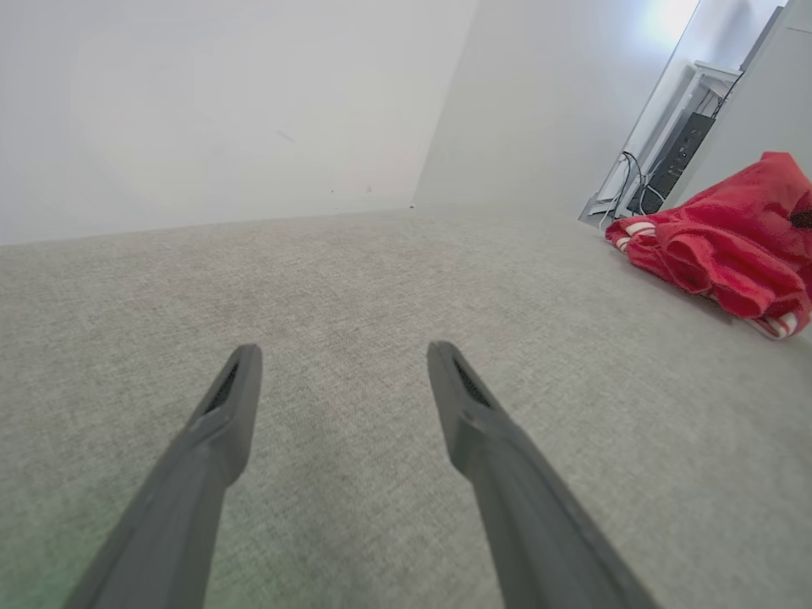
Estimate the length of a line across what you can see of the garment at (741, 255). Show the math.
Physical span ≈ 13.6 cm
Edge pixels: (697, 194), (797, 332)
Span in the image = √((797 − 697)² + (332 − 194)²) = 170 px
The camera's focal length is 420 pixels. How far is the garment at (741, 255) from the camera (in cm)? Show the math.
Distance from the camera = focal length × physical span / span in the image = 420 × 13.6 / 170 = 33.6 cm
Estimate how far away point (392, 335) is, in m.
0.182
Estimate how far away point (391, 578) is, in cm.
9.9
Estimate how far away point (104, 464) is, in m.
0.106
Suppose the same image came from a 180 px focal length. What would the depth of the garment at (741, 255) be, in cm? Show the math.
Distance from the camera = focal length × physical span / span in the image = 180 × 13.6 / 170 = 14.4 cm
